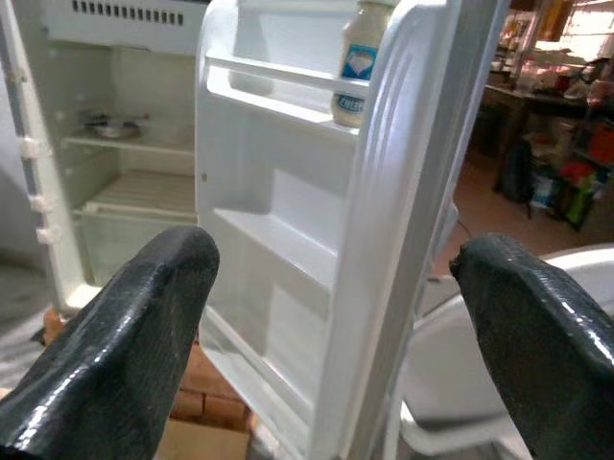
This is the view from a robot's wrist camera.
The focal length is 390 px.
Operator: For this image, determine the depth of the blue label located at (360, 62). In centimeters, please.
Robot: 39.1
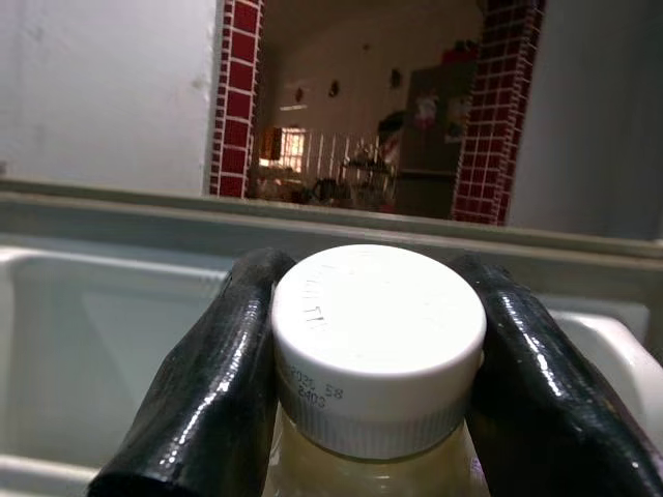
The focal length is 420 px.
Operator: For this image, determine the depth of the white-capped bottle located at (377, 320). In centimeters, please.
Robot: 6.5
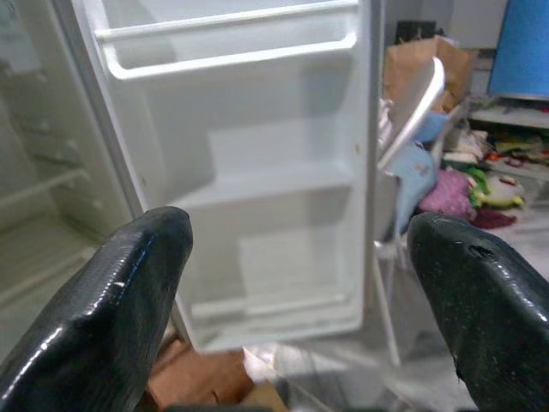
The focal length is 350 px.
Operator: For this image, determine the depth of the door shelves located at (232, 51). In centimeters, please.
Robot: 46.6
